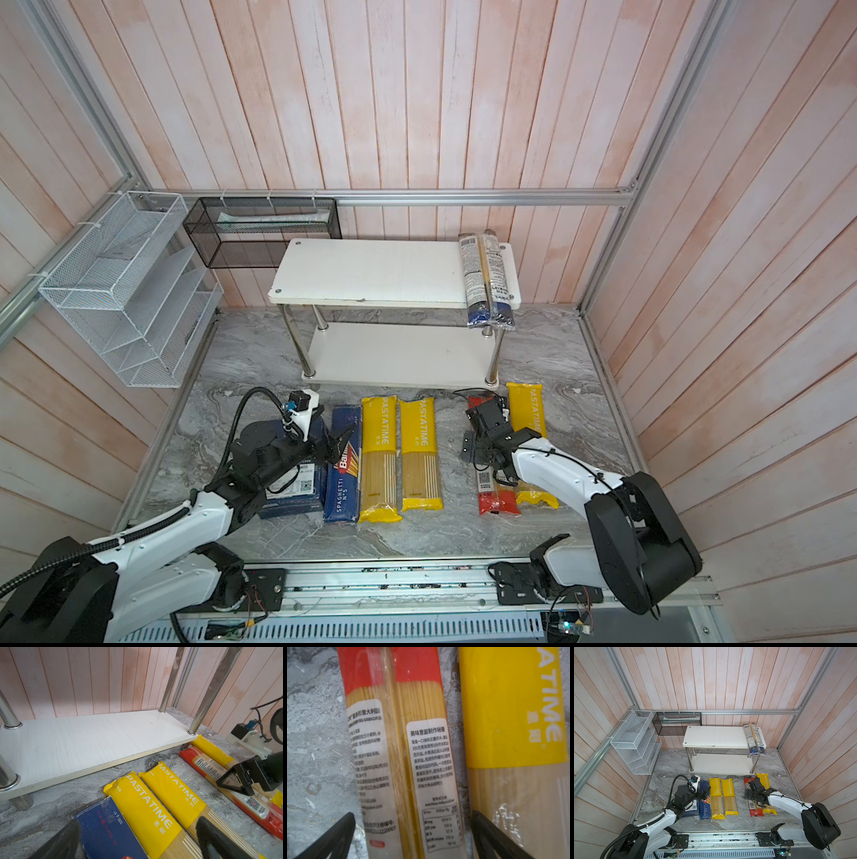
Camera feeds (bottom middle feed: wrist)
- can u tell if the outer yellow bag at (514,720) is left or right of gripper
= right
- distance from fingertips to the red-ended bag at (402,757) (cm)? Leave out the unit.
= 4.7
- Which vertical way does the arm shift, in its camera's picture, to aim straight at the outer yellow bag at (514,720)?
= up
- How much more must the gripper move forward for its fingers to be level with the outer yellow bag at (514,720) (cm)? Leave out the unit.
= 2.7
